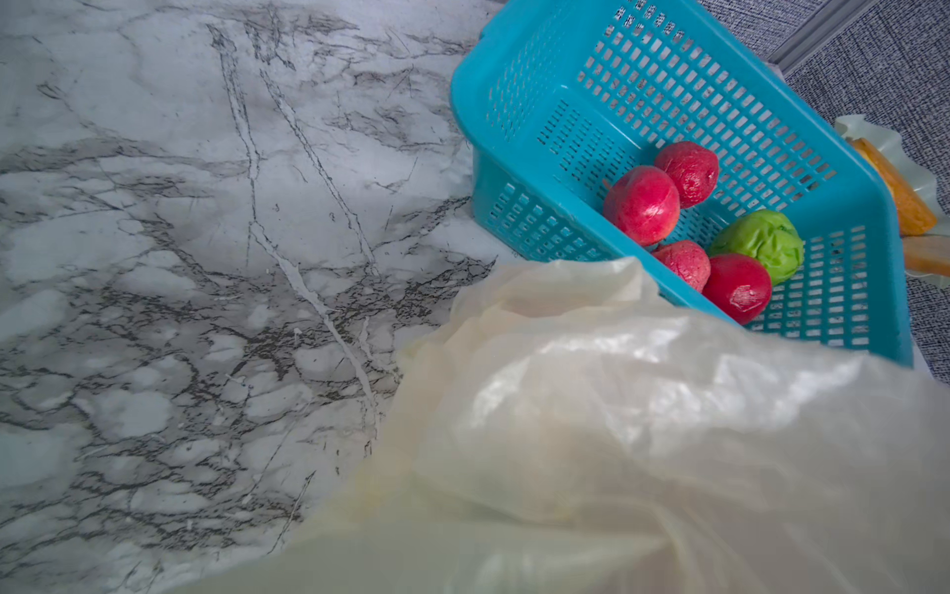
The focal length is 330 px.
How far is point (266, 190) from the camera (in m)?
0.217
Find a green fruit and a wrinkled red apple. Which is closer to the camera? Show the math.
Green fruit: pixel (760, 236), depth ≈ 30.2 cm
Wrinkled red apple: pixel (641, 205), depth ≈ 25.5 cm
Comparison: 25.5 < 30.2
Answer: wrinkled red apple
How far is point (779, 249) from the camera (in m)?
0.297
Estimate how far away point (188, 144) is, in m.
0.208
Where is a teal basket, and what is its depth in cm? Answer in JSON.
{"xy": [582, 83], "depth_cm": 34.5}
